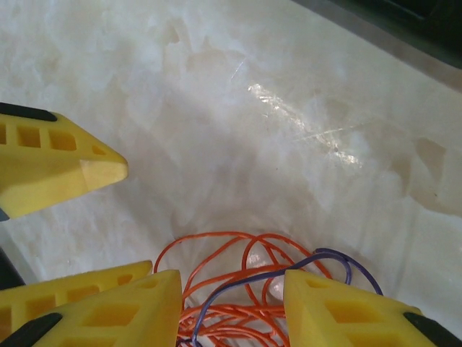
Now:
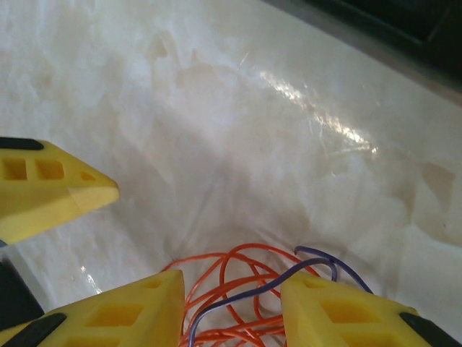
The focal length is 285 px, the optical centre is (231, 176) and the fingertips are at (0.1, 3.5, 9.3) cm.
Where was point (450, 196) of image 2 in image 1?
[441, 168]
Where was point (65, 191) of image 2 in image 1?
[76, 164]
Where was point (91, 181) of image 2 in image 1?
[102, 156]
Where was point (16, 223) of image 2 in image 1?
[23, 194]
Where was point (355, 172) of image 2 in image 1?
[356, 148]
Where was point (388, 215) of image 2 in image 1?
[385, 187]
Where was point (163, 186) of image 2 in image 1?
[170, 165]
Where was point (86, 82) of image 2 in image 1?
[94, 66]
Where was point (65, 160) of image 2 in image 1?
[77, 134]
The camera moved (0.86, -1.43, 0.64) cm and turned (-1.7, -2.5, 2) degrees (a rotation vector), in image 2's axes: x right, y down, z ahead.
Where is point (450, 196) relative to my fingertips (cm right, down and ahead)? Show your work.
In image 1: (441, 168)
Lens distortion: small
Without the rotation = (441, 168) rotated by (1.7, 2.5, -2) degrees = (461, 151)
Parallax in y = 151 - 196 = -45 px
Pixels from centre = 151 - 176 = -25 px
Depth = (focal length × move down - pixels from centre × move ahead) / parallax = (285 × (-1.43) - (-25) × 0.64) / (-45) = (-407.55 - (-16)) / (-45) = -391.55 / (-45) = 8.7 cm
Right of the camera = (x - centre x) × depth / focal length = (450 - 231) × 8.7 / 285 = 6.7 cm
Down from the camera = (y - centre y) × depth / focal length = (196 - 176) × 8.7 / 285 = 0.6 cm
From the fingertips = (right, down, depth) - fingertips = (6.7, 0.6, 8.7) - (0.1, 3.5, 9.3) = (6.6, -2.9, -0.6) cm
Would the fingertips close on that exact spot? no
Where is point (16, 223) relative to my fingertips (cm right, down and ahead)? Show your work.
In image 1: (23, 194)
Lens distortion: small
Without the rotation = (23, 194) rotated by (1.7, 2.5, -2) degrees = (42, 192)
Parallax in y = 192 - 223 = -31 px
Pixels from centre = 192 - 176 = 16 px
Depth = (focal length × move down - pixels from centre × move ahead) / parallax = (285 × (-1.43) - 16 × 0.64) / (-31) = (-407.55 - 10.24) / (-31) = -417.79 / (-31) = 13.5 cm
Right of the camera = (x - centre x) × depth / focal length = (16 - 231) × 13.5 / 285 = -10.2 cm
Down from the camera = (y - centre y) × depth / focal length = (223 - 176) × 13.5 / 285 = 2.2 cm
From the fingertips = (right, down, depth) - fingertips = (-10.2, 2.2, 13.5) - (0.1, 3.5, 9.3) = (-10.3, -1.3, 4.2) cm
Would the fingertips close on that exact spot? no
